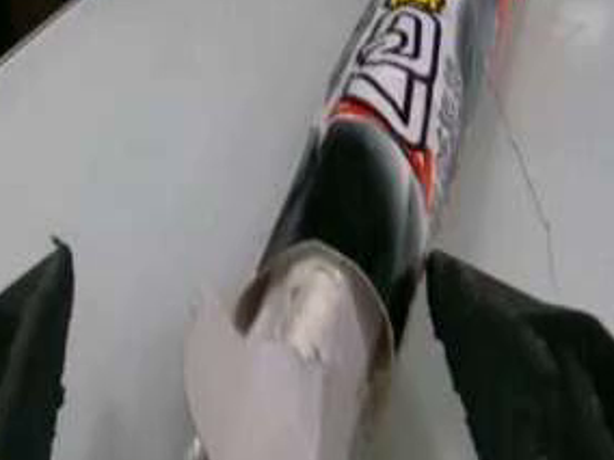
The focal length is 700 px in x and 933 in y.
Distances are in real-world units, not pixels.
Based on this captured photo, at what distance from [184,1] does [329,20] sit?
0.051 m

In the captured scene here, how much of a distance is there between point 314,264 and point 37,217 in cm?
9.3

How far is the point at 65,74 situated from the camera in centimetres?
21.4

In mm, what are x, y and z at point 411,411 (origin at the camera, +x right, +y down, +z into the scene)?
(19, 25, 133)

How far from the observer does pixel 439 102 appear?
14.7 cm

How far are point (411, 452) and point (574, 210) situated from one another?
6.5 centimetres

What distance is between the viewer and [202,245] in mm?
162

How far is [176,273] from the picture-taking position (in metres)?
0.156

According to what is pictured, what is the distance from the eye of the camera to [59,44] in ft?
0.742

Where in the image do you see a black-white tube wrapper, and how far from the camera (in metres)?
[396,126], 0.133 metres

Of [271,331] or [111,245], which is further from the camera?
[111,245]

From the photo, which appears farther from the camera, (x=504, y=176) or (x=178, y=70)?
(x=178, y=70)

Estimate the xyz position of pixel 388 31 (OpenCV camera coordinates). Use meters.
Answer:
(0.016, -0.031, 0.157)

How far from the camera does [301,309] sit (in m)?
0.103

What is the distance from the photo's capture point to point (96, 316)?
147 mm

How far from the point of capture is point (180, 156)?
0.603 ft

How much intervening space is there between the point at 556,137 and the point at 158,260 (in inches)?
3.91

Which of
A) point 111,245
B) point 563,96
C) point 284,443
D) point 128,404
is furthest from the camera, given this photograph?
point 563,96
